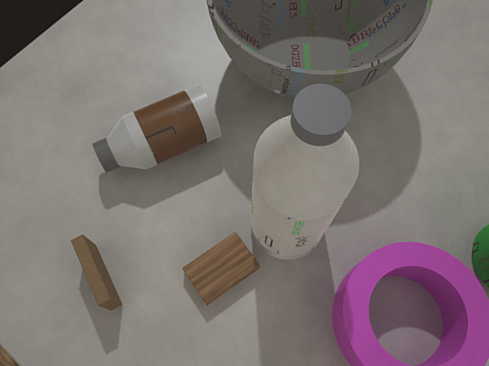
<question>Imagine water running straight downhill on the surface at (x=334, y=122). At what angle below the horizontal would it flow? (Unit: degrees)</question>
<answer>0 deg.</answer>
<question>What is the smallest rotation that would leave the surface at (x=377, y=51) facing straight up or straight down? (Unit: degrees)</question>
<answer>55 deg.</answer>
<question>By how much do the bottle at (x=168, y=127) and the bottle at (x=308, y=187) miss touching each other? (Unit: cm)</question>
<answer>6.9 centimeters.</answer>
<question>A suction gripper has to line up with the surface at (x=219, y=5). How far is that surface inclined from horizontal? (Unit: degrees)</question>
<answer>72 deg.</answer>
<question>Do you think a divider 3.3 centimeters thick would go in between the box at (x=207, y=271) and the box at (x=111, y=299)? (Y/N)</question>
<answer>Y.</answer>
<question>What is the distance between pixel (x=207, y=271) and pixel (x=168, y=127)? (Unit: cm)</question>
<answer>13.2 centimeters.</answer>
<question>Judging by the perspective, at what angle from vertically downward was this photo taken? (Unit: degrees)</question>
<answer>21 deg.</answer>
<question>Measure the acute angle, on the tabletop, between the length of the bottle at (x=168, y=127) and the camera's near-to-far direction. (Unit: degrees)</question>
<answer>63 deg.</answer>
